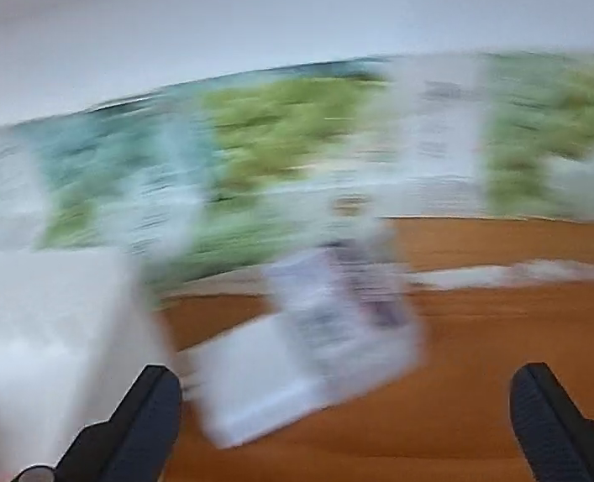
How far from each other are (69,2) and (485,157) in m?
0.307

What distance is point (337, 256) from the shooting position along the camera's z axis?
0.287 m

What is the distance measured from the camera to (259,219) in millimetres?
374

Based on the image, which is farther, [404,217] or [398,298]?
[404,217]

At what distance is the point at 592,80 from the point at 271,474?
11.84 inches

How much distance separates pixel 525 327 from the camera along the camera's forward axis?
10.50 inches

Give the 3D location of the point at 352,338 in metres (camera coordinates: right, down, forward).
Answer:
(0.027, 0.048, 0.249)

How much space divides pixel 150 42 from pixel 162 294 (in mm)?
167

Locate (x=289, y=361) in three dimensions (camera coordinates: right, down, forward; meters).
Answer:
(-0.004, 0.059, 0.250)

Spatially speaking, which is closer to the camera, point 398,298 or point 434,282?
point 398,298

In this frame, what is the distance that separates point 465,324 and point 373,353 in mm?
67

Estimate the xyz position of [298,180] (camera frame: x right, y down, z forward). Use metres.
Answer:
(0.001, -0.045, 0.382)

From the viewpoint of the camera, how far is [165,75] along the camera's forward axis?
1.085ft

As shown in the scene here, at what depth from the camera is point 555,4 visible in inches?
10.06

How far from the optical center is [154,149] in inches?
14.81

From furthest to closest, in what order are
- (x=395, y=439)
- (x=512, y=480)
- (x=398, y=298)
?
(x=398, y=298) > (x=395, y=439) > (x=512, y=480)

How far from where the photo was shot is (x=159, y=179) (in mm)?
397

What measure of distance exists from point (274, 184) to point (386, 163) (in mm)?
86

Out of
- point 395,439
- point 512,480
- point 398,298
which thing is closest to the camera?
point 512,480

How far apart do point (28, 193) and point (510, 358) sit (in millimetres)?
411

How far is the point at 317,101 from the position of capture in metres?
0.332

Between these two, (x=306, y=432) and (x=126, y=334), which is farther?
(x=306, y=432)

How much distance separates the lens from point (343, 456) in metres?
0.238
